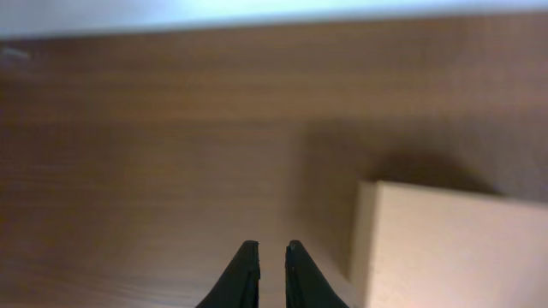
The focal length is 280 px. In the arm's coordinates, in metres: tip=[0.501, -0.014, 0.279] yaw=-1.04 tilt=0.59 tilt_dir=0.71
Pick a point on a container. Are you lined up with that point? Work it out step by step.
Container: pixel (454, 249)
Where the gripper would land: (297, 205)
Gap right in the picture ≈ 0.145 m
Gap up in the picture ≈ -0.031 m
Picture right, in the arm's axes = (cos(yaw), sin(yaw)) = (cos(-1.04), sin(-1.04)) = (0.506, -0.862)
Picture up, in the arm's axes = (-sin(yaw), cos(yaw)) = (0.862, 0.506)
Move = gap right * picture right + gap up * picture up = 0.145 * (0.506, -0.862) + (-0.031) * (0.862, 0.506) = (0.047, -0.141) m
Goal = tip + move = (0.501, -0.014) + (0.047, -0.141) = (0.548, -0.155) m
Distance to move = sqrt(0.047^2 + (-0.141)^2) = 0.149 m
Lined up (within 0.02 m)? 0.149 >= 0.02, so no
